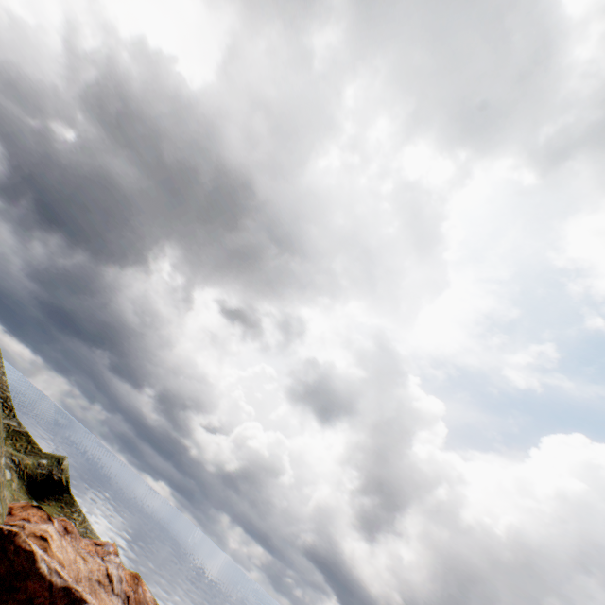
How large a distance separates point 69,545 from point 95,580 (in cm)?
394

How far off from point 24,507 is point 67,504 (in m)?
13.8

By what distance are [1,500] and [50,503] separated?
1540cm

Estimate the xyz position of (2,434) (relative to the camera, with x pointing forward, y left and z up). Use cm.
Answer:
(2655, 2634, -1157)

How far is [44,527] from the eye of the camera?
25.3m

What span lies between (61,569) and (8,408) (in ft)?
117

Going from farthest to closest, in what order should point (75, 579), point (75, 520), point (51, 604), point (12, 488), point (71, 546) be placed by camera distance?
point (75, 520) → point (12, 488) → point (71, 546) → point (75, 579) → point (51, 604)

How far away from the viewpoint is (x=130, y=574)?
3441cm

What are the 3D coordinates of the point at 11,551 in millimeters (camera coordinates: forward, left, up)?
(21219, 20390, -17472)

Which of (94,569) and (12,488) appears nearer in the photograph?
(94,569)

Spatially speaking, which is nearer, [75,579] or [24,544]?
[24,544]

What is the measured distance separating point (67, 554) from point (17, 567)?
20.8 feet

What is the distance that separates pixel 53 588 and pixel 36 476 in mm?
22480

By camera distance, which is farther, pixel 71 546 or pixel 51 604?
pixel 71 546

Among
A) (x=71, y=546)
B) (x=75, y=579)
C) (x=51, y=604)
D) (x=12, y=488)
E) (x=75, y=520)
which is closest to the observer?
(x=51, y=604)

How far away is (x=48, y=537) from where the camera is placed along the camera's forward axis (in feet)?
79.7

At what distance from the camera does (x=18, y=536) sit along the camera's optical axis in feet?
72.1

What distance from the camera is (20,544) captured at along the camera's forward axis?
855 inches

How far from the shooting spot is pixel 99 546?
107 feet

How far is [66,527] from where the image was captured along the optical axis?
1128 inches

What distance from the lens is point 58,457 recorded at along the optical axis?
41.8 metres

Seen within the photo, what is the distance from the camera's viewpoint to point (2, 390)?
47219 millimetres

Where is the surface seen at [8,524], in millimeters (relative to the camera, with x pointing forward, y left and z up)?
(23578, 22878, -17278)
